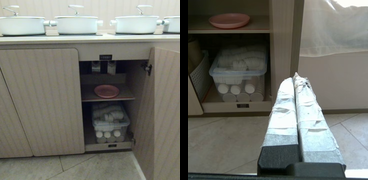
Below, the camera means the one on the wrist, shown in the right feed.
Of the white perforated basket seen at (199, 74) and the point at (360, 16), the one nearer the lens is the point at (360, 16).
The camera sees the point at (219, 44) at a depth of 1.156 meters.
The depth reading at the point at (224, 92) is 0.920 meters.
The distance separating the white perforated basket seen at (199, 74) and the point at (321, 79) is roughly 0.700 meters.
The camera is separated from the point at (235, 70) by 0.868 meters.
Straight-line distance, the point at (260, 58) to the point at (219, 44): 0.388 meters.
